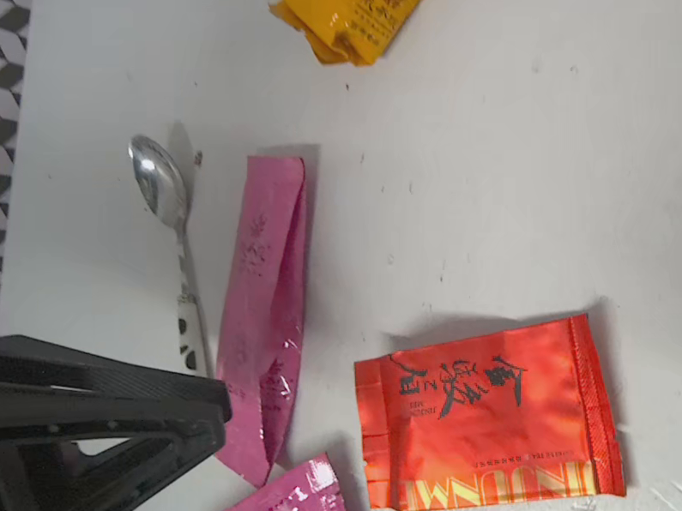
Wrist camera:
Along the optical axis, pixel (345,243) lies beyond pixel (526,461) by 72 millimeters.
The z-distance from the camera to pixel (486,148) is 202 millimeters.
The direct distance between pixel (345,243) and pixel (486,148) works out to 77 millimeters.
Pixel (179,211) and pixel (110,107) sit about 128 millimeters from each other.
